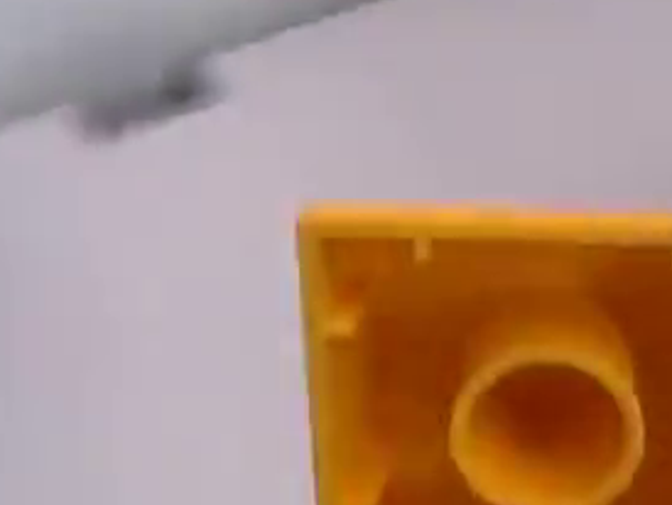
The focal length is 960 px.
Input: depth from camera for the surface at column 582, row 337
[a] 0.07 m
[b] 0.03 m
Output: [a] 0.07 m
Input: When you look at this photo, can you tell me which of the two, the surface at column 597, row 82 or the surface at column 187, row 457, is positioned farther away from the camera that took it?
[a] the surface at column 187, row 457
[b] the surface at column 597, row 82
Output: [b] the surface at column 597, row 82
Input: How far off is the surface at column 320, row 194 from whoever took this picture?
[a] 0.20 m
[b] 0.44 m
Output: [b] 0.44 m
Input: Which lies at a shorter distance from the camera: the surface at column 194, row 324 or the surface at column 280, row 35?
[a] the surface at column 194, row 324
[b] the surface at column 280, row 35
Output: [a] the surface at column 194, row 324
